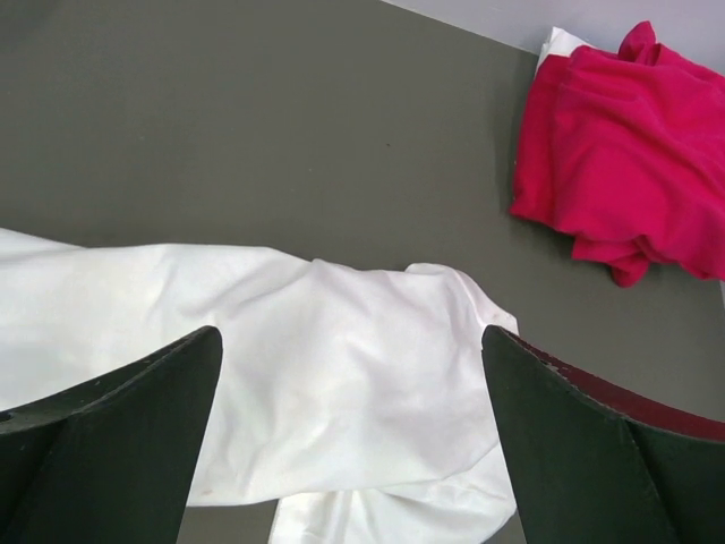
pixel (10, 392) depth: 29 centimetres
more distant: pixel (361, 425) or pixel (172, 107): Pixel (172, 107)
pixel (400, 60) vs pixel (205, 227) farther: Pixel (400, 60)
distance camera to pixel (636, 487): 7 centimetres
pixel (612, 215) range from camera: 36 centimetres
